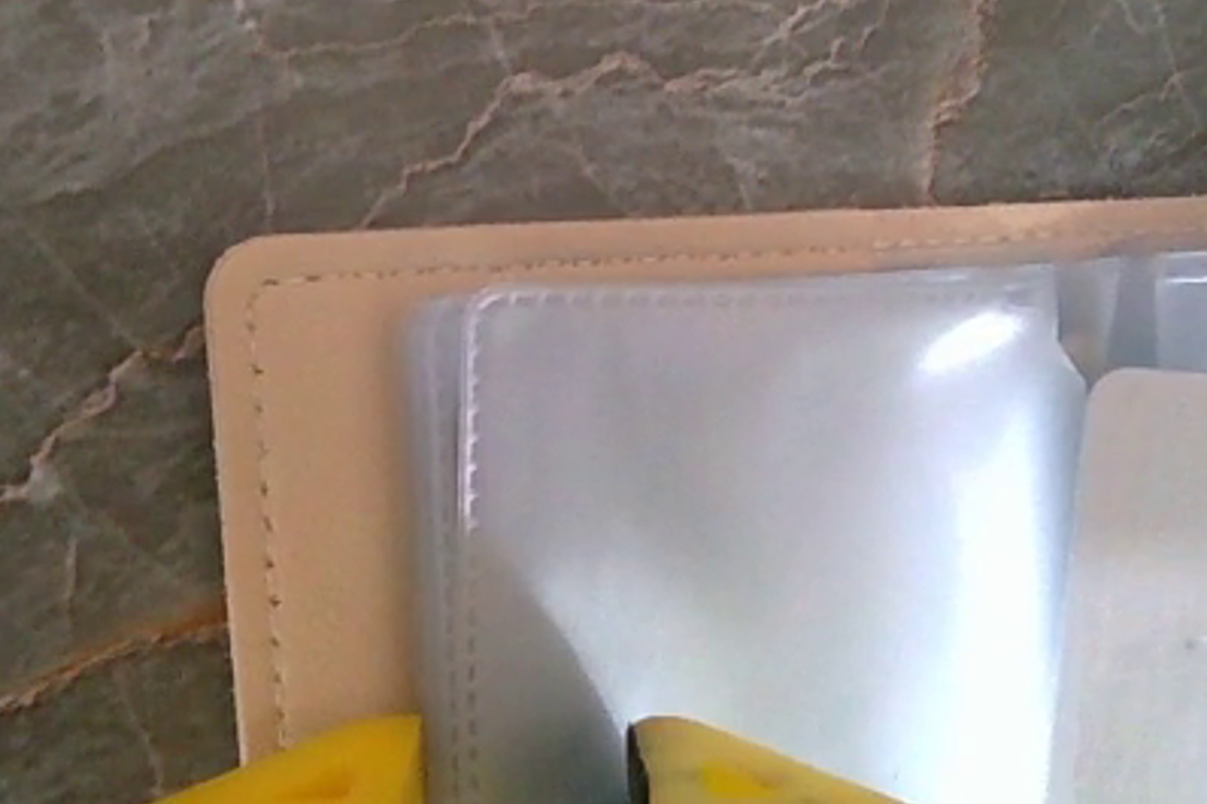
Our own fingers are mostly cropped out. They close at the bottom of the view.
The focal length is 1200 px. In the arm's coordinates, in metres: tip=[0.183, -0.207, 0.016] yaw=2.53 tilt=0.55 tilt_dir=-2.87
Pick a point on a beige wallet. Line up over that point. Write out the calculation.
Beige wallet: pixel (313, 496)
Going straight down, the gripper lands at: (525, 771)
Offset right in the picture ≈ -0.016 m
Offset up in the picture ≈ 0.023 m
Picture right, in the arm's axes = (cos(yaw), sin(yaw)) = (cos(2.53), sin(2.53)) = (-0.819, 0.574)
Picture up, in the arm's axes = (-sin(yaw), cos(yaw)) = (-0.574, -0.819)
Move = offset right × picture right + offset up × picture up = -0.016 × (-0.819, 0.574) + 0.023 × (-0.574, -0.819) = (0.000, -0.028) m
New position = tip + move = (0.183, -0.207) + (0.000, -0.028) = (0.183, -0.235) m
Distance to move = √(0.000² + (-0.028)²) = 0.028 m
Lined up to begin with (within 0.02 m)? 0.028 ≥ 0.02, so no
